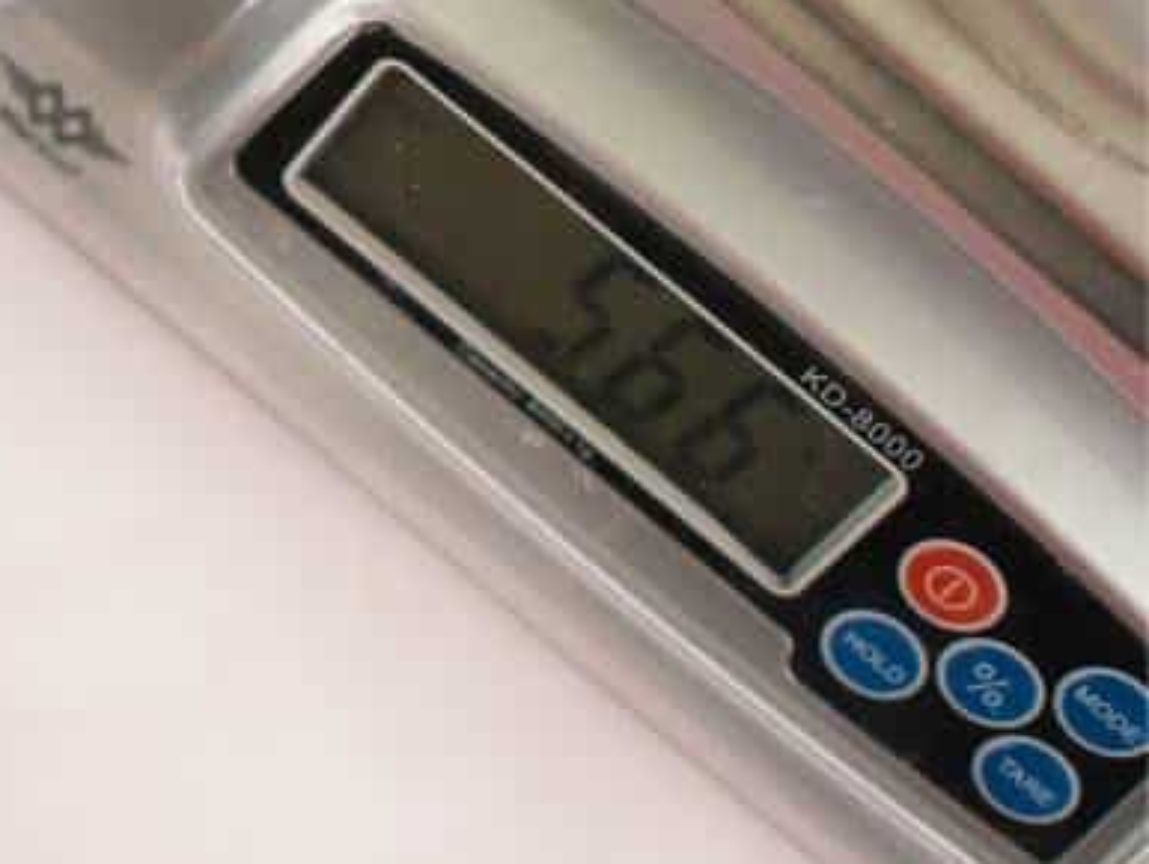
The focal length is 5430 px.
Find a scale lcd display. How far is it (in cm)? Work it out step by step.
Pixel: (590, 326)
Edge pixels: (334, 114), (849, 534)
Size in pixels = √((849 - 334)² + (534 - 114)²) = 665 px
Physical size ≈ 6.3 cm
Distance from the camera = focal length · physical size / size in pixels = 5430 · 6.3 / 665 = 51.4 cm
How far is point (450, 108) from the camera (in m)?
0.507
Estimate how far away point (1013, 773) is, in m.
0.531
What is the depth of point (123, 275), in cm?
57.5
